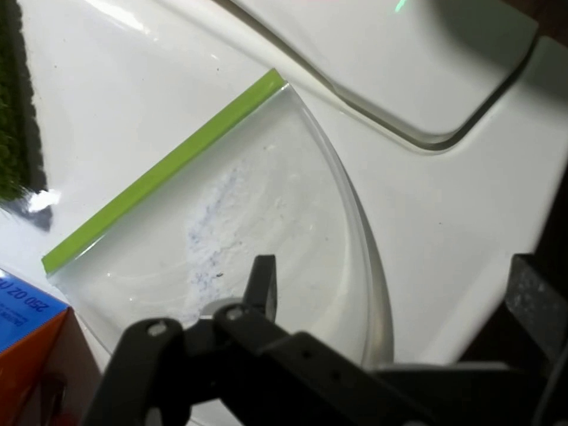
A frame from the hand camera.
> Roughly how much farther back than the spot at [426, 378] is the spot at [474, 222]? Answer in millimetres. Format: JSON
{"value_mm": 177}
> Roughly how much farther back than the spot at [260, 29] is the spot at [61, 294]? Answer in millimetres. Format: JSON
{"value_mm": 41}
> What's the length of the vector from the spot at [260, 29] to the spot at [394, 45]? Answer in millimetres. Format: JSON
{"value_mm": 87}
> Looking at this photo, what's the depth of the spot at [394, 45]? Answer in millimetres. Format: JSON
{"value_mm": 279}
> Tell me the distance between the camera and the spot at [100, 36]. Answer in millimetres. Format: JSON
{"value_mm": 271}
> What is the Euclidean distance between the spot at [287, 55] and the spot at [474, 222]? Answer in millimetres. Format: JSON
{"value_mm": 157}
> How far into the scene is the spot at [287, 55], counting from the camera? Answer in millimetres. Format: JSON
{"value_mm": 270}
